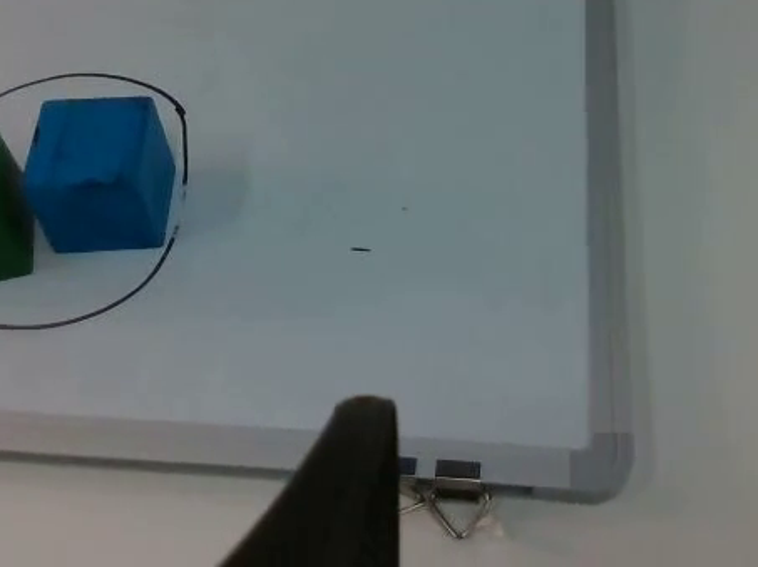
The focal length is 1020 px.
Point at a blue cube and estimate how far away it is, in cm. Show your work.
Location: (101, 161)
Endpoints: (96, 100), (102, 250)
Size in pixels = √((102 − 96)² + (250 − 100)²) = 150 px
Physical size ≈ 6.9 cm
Distance from the camera = focal length × physical size ÷ size in pixels = 1020 × 6.9 ÷ 150 = 46.9 cm
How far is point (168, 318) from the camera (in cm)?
44.9
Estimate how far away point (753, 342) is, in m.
0.44
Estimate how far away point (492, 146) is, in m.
0.51
